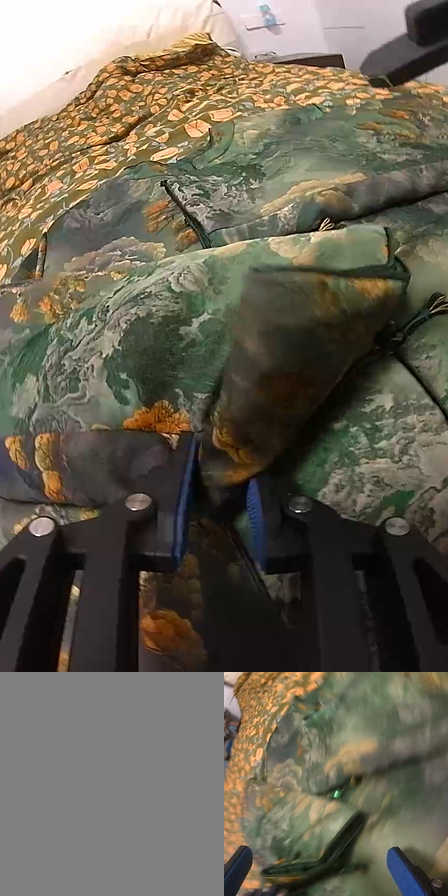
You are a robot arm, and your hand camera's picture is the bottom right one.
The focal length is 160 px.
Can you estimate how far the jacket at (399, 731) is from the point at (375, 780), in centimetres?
About 5.5cm
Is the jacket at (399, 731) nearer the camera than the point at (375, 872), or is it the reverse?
The point at (375, 872)
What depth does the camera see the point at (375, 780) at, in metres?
About 0.158m
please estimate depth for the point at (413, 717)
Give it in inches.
About 5.4in
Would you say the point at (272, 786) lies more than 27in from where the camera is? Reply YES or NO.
NO
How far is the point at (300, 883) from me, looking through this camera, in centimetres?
About 18.5cm
